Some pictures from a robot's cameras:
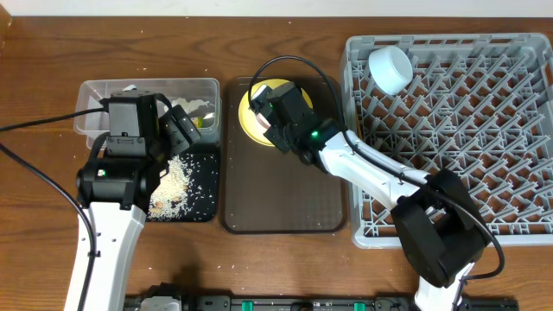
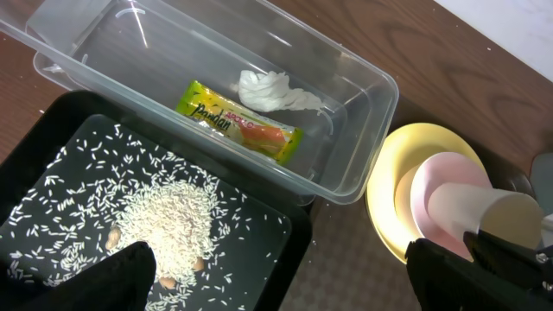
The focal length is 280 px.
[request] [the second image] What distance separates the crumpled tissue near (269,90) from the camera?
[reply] About 11.9 inches
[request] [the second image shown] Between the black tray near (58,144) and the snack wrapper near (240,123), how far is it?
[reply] About 7.1 inches
